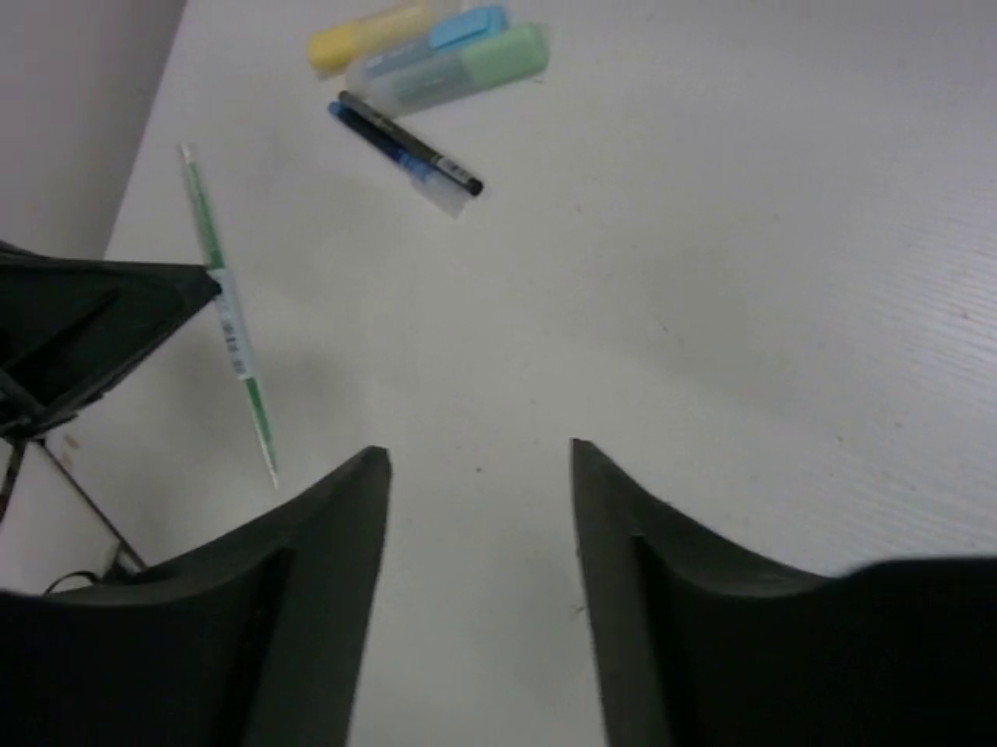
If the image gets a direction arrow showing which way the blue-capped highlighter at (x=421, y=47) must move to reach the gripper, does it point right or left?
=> Right
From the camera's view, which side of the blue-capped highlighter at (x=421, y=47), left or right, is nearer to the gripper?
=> Right
